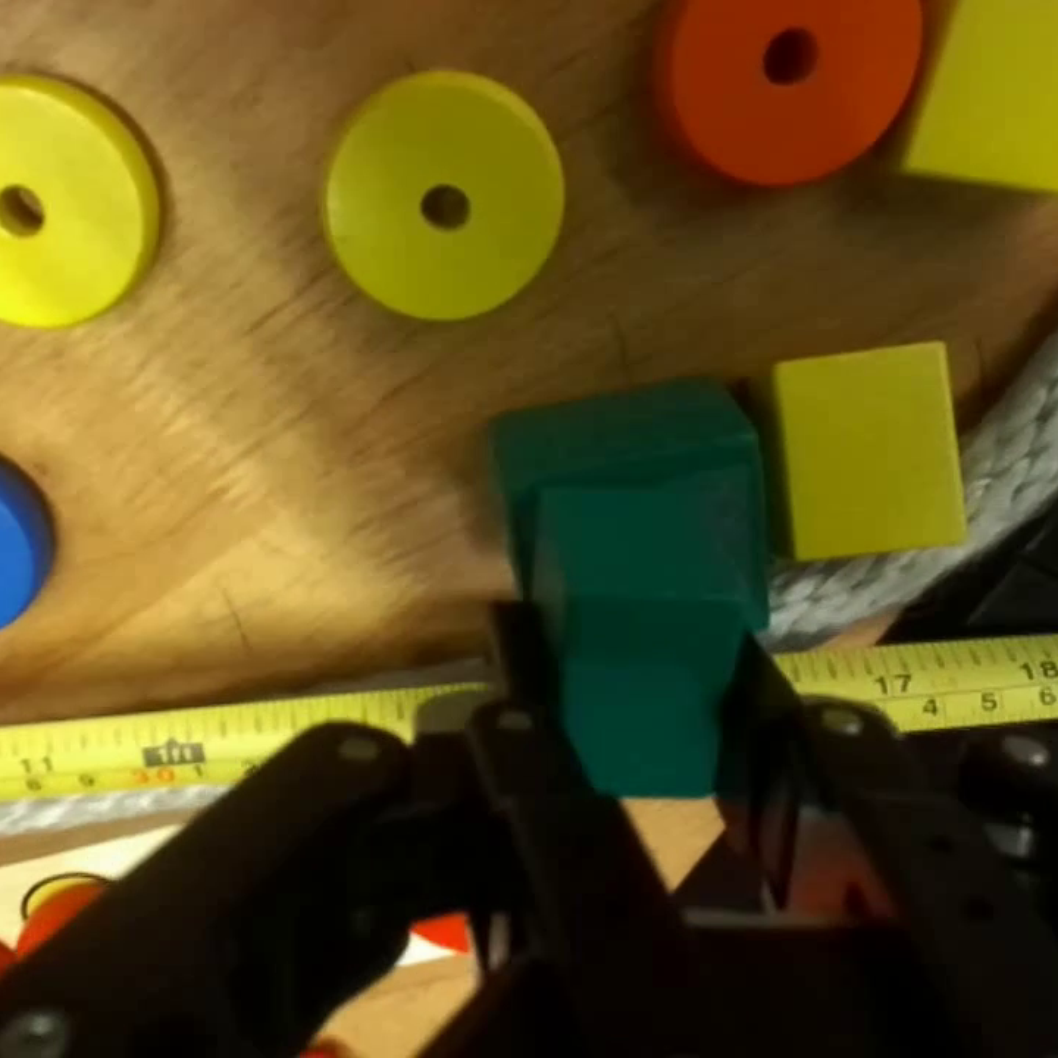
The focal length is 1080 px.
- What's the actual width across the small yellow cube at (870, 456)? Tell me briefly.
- I'd say 2.8 cm.
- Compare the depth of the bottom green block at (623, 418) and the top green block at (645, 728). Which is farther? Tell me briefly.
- The bottom green block is further.
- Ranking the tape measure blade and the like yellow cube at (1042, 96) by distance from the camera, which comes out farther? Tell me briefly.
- My answer is the tape measure blade.
